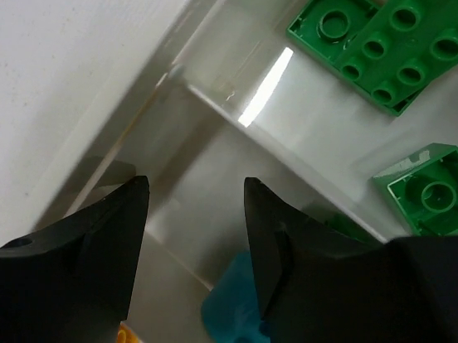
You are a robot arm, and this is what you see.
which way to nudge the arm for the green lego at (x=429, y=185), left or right Right, no doubt.
